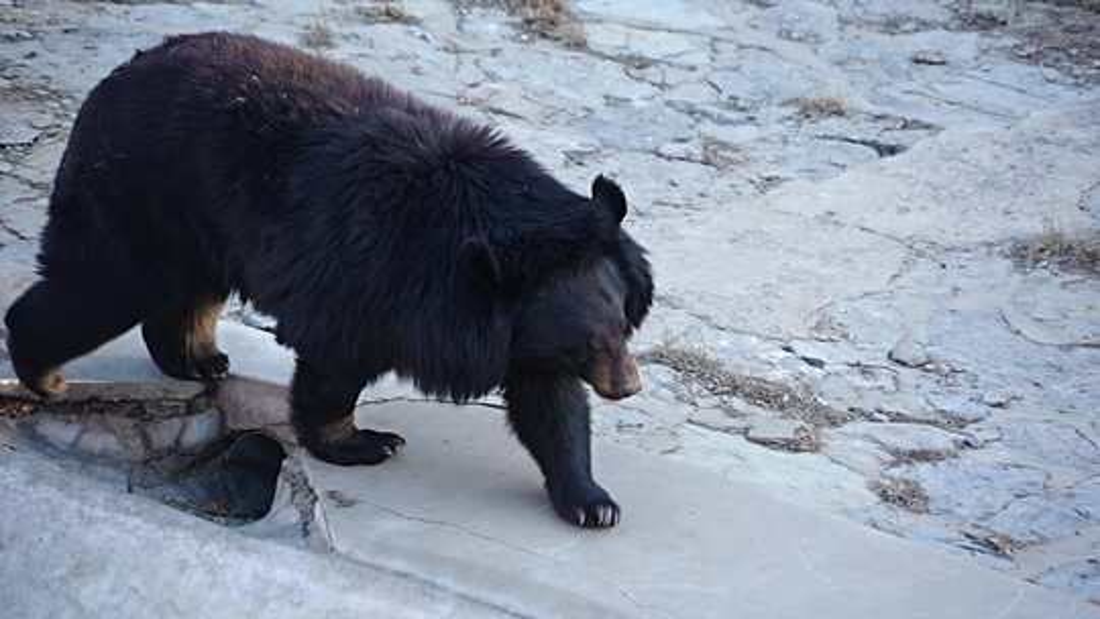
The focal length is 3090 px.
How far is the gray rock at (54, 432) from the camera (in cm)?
850.8
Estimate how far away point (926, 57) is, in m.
16.219
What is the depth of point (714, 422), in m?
9.328
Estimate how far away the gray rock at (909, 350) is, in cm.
1044.5
